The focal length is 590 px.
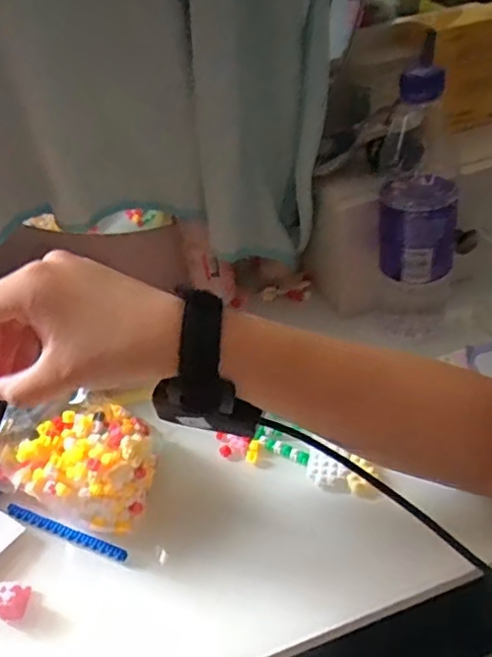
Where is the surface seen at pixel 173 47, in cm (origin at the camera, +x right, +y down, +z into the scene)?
(-5.5, -21.2, 44.8)

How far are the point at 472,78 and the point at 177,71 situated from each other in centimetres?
29.4

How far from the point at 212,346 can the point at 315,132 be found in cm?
27.4

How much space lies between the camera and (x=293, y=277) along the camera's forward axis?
59.2 centimetres

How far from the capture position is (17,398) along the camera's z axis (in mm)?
320

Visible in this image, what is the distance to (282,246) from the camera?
0.569m

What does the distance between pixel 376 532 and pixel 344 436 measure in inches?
3.39

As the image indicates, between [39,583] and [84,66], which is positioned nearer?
[39,583]

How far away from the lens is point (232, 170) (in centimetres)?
51.9

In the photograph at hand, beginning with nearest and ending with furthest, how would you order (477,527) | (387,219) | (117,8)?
1. (477,527)
2. (117,8)
3. (387,219)

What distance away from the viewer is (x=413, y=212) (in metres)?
0.463

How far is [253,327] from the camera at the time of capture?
330mm

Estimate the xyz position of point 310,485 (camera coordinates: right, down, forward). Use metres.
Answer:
(0.046, 0.113, 0.423)

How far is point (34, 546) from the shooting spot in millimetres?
410

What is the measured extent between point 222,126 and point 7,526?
348mm

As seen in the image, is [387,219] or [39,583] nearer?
[39,583]

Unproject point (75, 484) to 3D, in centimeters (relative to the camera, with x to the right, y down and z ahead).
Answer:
(-11.1, 10.1, 38.6)

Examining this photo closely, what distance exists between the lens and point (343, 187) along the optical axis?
522 millimetres

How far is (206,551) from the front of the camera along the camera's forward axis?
0.402 metres

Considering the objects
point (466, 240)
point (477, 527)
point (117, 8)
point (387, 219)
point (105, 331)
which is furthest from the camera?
point (466, 240)

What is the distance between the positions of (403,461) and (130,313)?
0.187 metres

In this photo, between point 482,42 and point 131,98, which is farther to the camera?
point 482,42

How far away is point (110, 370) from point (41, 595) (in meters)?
0.179
